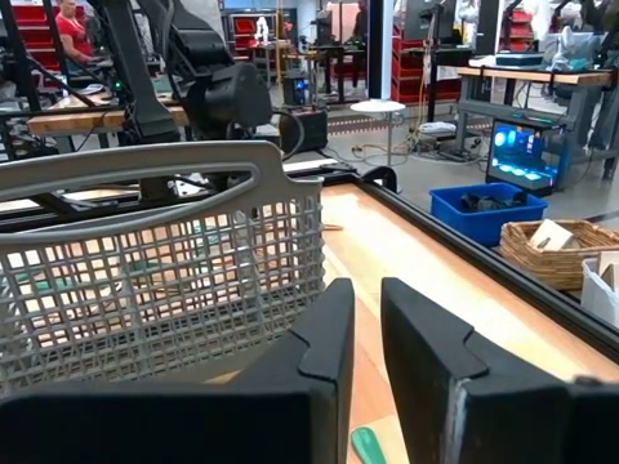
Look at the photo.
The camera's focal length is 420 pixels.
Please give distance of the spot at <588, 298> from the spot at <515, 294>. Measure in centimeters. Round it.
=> 151
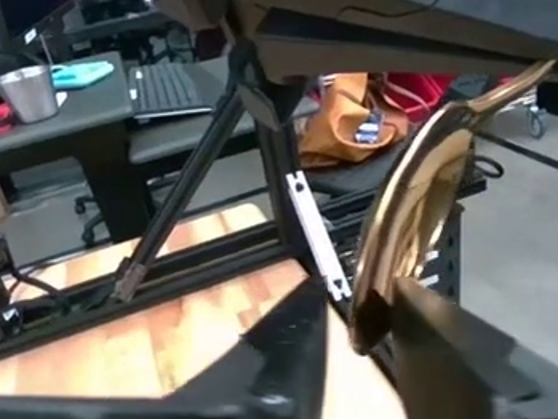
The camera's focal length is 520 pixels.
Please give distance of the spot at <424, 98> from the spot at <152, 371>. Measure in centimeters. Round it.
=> 134
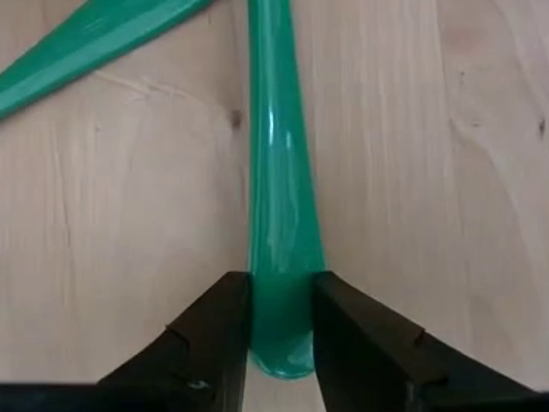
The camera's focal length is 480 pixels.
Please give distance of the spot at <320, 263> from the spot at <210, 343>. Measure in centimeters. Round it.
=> 4
